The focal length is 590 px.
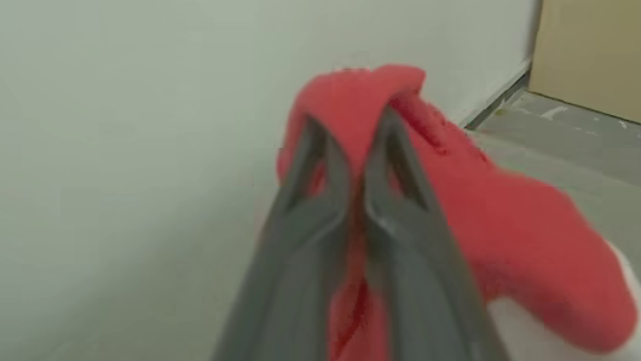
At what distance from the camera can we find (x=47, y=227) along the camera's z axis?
509mm

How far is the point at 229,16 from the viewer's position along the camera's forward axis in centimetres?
60.1

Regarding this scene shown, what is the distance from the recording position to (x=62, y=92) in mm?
480

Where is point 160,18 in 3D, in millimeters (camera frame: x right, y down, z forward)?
(-147, -149, 533)

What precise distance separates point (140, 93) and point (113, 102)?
0.102 ft

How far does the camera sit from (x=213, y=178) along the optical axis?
0.658 m

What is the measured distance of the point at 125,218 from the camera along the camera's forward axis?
57.5cm

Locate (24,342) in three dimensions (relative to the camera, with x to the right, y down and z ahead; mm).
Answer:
(-254, 138, 527)

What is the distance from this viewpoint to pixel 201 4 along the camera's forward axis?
0.567 m

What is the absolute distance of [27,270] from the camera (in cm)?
50.7

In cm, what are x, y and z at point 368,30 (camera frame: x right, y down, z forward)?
(6.9, -20.9, 80.5)

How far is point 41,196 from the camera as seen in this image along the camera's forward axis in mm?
495

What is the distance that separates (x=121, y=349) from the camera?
414 mm
